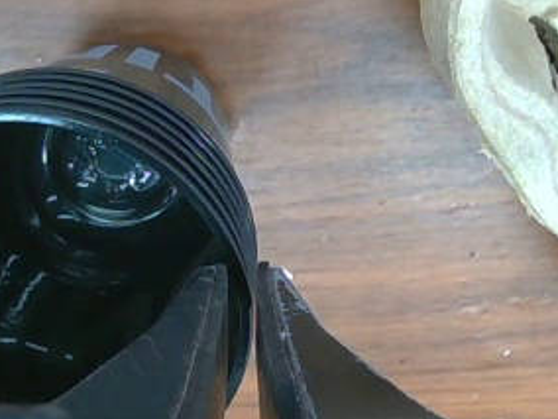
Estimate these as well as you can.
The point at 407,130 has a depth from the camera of 11 in.
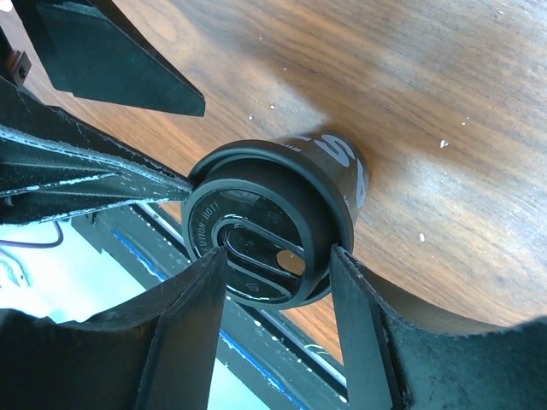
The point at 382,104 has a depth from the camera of 8 in.
